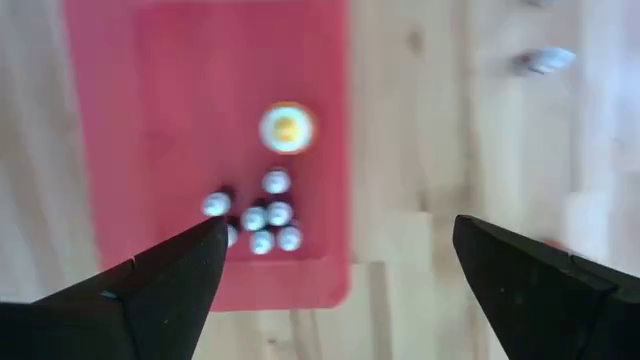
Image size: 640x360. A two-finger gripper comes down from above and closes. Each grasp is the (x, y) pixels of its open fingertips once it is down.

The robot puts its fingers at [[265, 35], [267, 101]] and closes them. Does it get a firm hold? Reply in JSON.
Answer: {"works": false, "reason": "finger_hits_object"}

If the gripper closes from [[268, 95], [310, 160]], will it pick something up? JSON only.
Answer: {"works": true}

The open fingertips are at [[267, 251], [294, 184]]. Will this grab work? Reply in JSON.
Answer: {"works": false, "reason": "blocked"}

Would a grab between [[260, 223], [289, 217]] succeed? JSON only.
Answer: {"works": false, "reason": "too_narrow"}

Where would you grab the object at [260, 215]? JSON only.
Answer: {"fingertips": [[240, 228], [309, 212]]}

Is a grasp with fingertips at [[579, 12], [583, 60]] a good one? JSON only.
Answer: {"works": false, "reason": "misses"}

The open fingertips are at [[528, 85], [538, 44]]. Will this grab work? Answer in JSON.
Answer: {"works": true}

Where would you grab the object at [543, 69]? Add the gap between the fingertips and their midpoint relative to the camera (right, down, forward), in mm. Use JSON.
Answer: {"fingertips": [[529, 40], [534, 87]], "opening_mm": 40, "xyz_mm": [185, -101, 279]}

